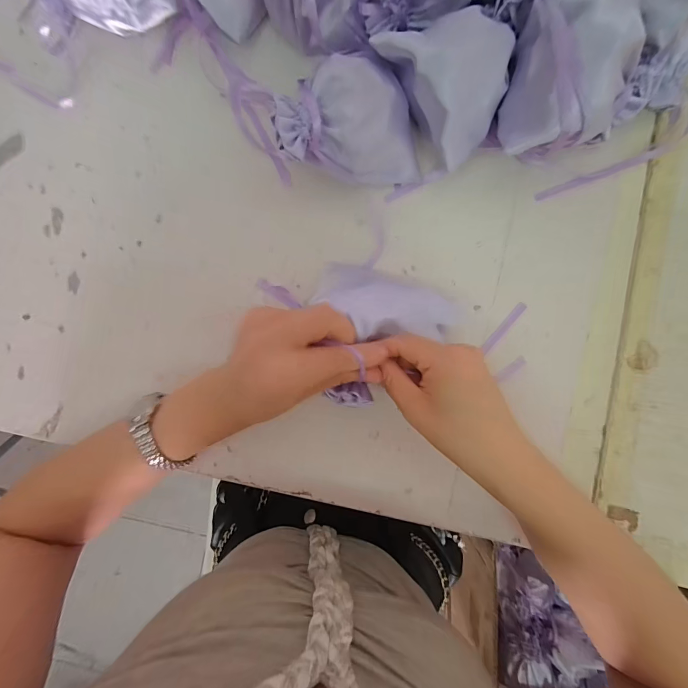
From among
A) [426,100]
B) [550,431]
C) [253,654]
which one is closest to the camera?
[253,654]

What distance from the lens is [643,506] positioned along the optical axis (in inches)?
11.60

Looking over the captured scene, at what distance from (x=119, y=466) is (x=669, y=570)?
45.5cm

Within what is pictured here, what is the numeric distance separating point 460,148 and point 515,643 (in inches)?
35.32

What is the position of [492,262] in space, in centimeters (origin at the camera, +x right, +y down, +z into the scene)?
(13.4, -7.3, 31.3)

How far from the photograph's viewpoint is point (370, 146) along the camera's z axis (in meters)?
0.288

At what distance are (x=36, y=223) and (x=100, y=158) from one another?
8.8 cm

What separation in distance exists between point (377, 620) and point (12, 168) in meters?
0.510

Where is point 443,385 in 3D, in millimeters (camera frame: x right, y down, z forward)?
(64, 27, 223)

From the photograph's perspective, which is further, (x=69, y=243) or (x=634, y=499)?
(x=69, y=243)

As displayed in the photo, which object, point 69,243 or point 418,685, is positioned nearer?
point 418,685

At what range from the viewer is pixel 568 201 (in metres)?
0.308

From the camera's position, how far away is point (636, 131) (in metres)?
0.306

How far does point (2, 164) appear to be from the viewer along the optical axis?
343mm

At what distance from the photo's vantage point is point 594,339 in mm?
301

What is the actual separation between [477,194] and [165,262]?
29.9 cm

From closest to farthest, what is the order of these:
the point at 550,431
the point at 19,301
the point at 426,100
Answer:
the point at 426,100 → the point at 550,431 → the point at 19,301

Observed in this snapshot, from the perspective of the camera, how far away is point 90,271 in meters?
0.336

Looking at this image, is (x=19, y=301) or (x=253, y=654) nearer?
(x=253, y=654)

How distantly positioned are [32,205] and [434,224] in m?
0.388

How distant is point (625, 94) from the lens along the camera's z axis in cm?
27.0

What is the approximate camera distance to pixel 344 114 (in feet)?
0.900

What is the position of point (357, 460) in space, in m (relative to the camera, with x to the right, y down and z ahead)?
(0.012, 0.104, 0.308)
